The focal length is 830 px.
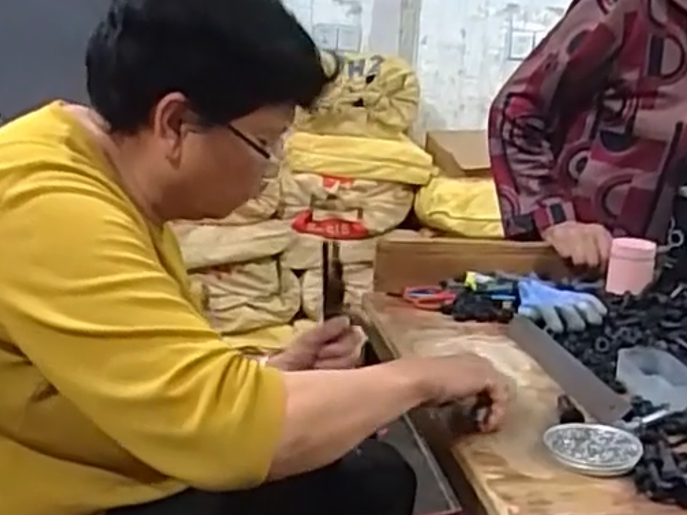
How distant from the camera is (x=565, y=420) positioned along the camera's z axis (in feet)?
2.737

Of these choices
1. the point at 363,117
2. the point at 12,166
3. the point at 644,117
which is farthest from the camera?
the point at 363,117

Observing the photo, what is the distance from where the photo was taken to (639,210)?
130.5 centimetres

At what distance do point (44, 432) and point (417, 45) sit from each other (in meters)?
2.141

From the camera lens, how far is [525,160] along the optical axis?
134.5 centimetres

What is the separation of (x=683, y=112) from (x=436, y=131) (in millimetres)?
1222

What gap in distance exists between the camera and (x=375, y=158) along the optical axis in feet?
7.656

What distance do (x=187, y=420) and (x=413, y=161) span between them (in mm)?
1773

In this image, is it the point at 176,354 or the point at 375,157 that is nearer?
the point at 176,354

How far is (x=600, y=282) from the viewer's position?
1.238 meters

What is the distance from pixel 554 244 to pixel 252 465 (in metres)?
0.786

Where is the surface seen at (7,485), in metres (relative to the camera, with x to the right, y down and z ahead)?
(-0.296, 0.201, 0.731)

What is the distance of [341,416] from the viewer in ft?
2.163

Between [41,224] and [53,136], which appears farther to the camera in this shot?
[53,136]

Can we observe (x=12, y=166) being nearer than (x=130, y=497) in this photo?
Yes

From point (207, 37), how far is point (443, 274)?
0.619 meters

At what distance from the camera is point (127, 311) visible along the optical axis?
0.643m

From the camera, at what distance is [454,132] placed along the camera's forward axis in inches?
95.69

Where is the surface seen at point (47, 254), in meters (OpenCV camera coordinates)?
(-0.240, -0.003, 0.671)

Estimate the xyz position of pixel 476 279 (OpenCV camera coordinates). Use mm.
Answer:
(204, 35, 1264)

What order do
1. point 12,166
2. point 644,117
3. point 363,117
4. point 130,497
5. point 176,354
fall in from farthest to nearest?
1. point 363,117
2. point 644,117
3. point 130,497
4. point 12,166
5. point 176,354

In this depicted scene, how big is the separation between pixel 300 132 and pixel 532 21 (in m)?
0.813

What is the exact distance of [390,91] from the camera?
2.292 meters
